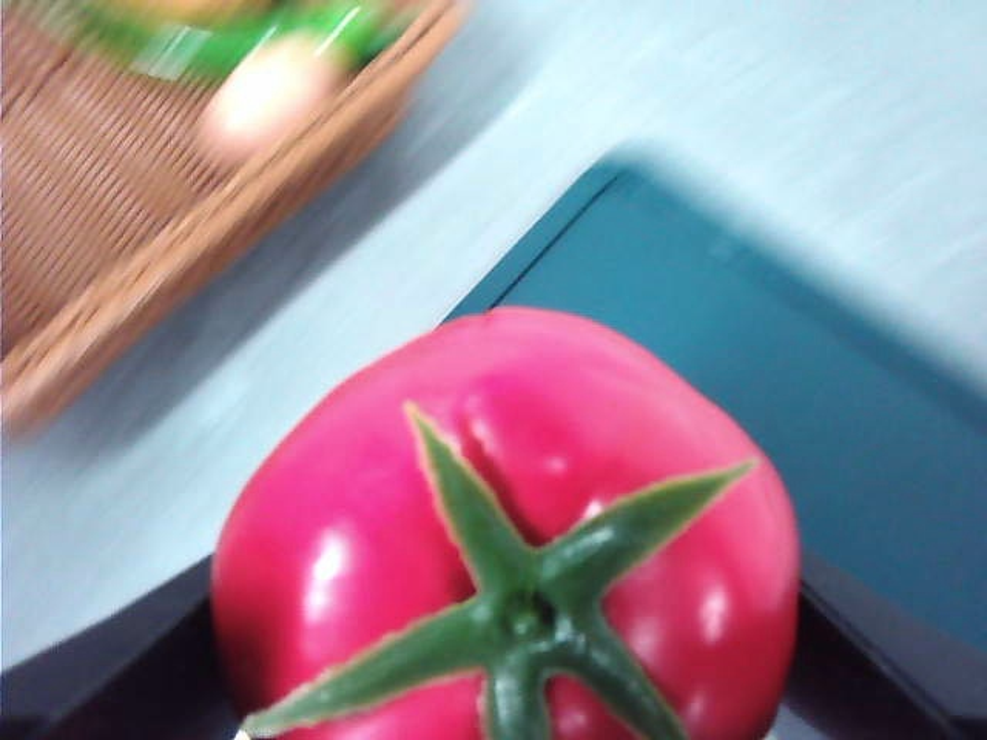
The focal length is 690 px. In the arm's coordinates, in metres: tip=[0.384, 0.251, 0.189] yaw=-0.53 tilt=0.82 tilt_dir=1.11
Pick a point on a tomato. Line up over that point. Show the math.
Tomato: pixel (509, 524)
Spot straight below the gripper: (511, 534)
Offset right in the picture: about 0.002 m
Offset up in the picture: about -0.008 m
Picture right, in the arm's axes = (cos(yaw), sin(yaw)) = (cos(-0.53), sin(-0.53)) = (0.863, -0.506)
Picture up, in the arm's axes = (-sin(yaw), cos(yaw)) = (0.506, 0.863)
Move = offset right * picture right + offset up * picture up = 0.002 * (0.863, -0.506) + (-0.008) * (0.506, 0.863) = (-0.002, -0.008) m
Goal = tip + move = (0.384, 0.251) + (-0.002, -0.008) = (0.382, 0.243) m
Length of the move = sqrt((-0.002)^2 + (-0.008)^2) = 0.008 m
Already lined up (within 0.02 m)? 0.008 < 0.02, so yes
